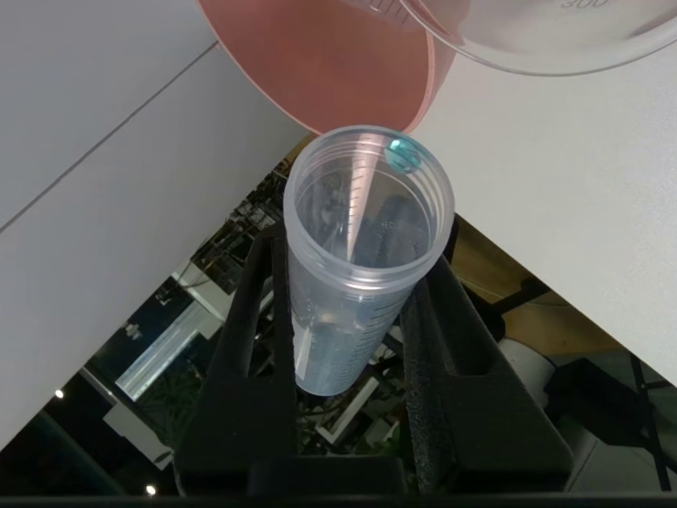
- what is distance of the spot at pixel (187, 384) to the camera
- 301 centimetres
- What's the distance to the spot at pixel (77, 394) from the camera position?
- 309 centimetres
- How far back from the lens is the spot at pixel (199, 210)?
- 61 centimetres
- between the spot at pixel (53, 77) and the spot at pixel (185, 268) which is further from camera
- the spot at pixel (185, 268)
